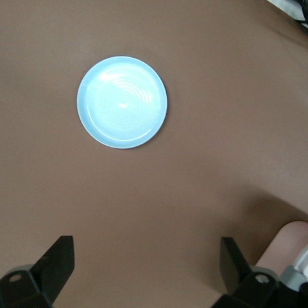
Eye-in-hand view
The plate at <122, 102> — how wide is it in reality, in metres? about 0.189 m
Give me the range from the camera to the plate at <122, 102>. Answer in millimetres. about 522 mm
